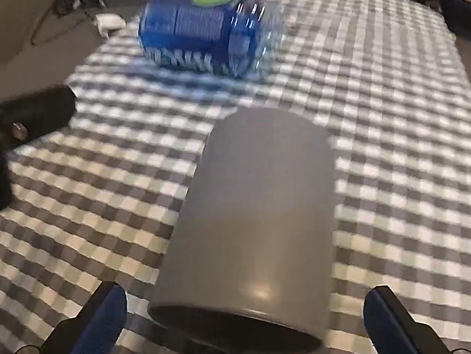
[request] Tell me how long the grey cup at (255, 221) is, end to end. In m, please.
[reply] Approx. 0.113 m
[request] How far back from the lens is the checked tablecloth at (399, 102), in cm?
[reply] Approx. 25.3 cm
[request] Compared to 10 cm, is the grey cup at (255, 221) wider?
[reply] Nope
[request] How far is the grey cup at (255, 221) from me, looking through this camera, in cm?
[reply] Approx. 11.8 cm
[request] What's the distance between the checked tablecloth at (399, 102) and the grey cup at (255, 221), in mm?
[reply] Approx. 204 mm
